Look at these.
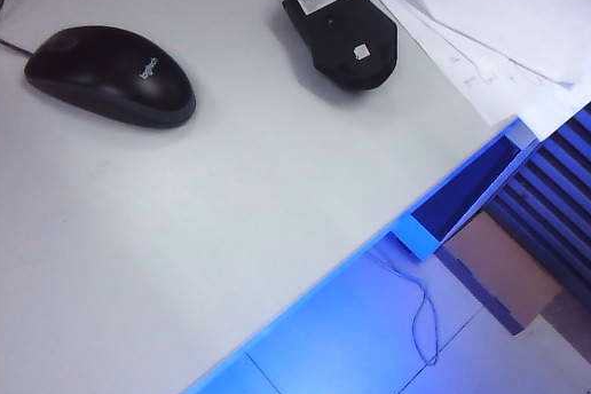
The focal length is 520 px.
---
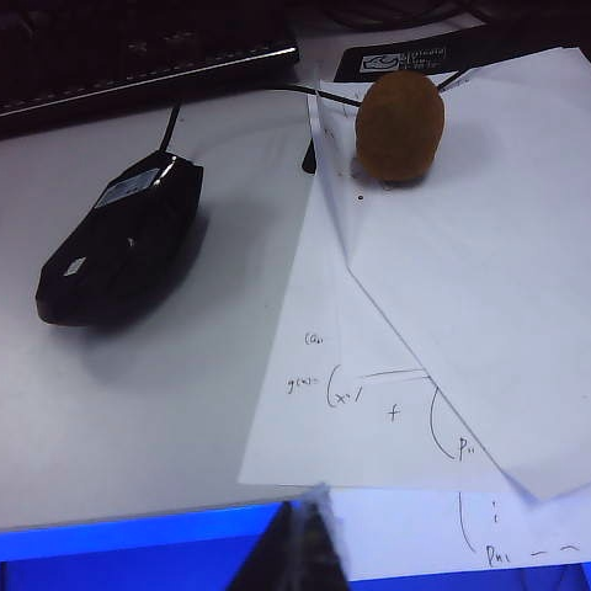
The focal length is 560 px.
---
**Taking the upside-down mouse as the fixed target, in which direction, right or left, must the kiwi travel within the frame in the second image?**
left

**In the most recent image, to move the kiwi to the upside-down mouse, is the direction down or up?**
down

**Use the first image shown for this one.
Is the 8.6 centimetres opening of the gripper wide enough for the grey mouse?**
yes

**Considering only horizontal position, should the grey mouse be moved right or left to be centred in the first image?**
right

